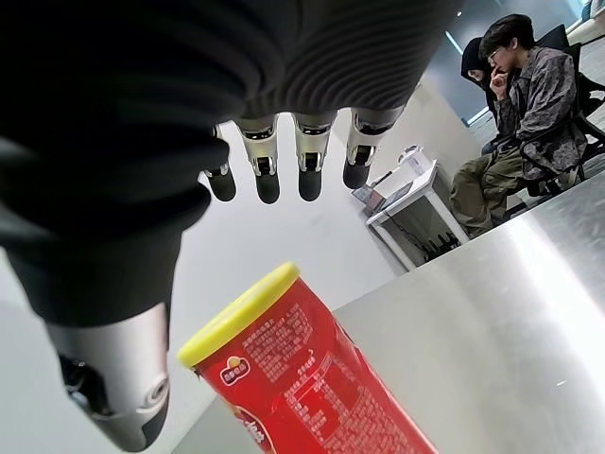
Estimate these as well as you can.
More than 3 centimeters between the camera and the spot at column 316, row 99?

yes

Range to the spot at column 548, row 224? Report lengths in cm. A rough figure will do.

39

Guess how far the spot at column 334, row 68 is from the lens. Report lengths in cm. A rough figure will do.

7

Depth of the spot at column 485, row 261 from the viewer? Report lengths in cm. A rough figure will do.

42

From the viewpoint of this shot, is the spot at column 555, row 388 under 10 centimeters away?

no

